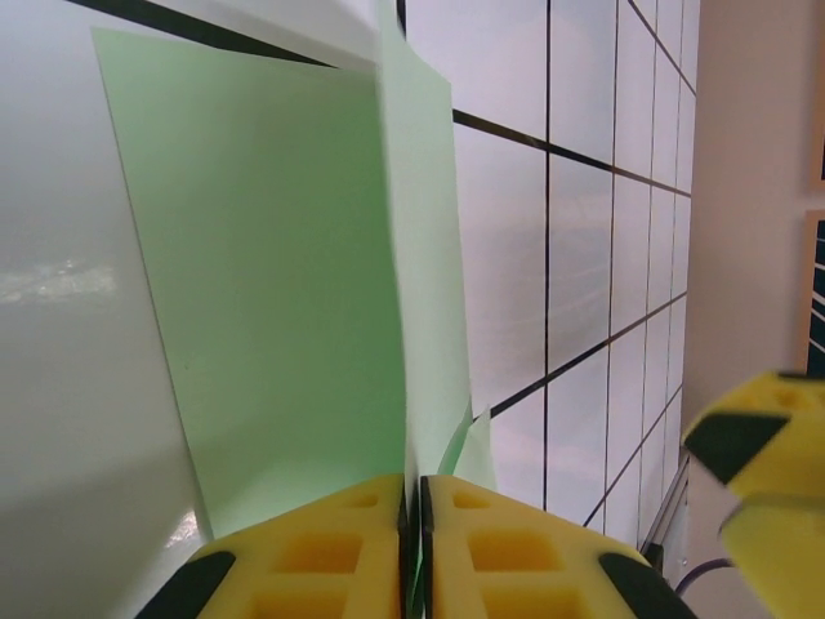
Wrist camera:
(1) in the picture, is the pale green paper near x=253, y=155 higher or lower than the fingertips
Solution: In the picture, the pale green paper near x=253, y=155 appears higher than the fingertips.
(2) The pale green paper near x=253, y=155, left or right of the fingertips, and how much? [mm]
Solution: It's 32mm left.
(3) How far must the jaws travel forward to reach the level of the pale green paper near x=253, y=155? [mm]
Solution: Approx. 32mm.
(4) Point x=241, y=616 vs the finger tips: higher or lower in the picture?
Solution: In the picture, point x=241, y=616 appears lower than the finger tips.
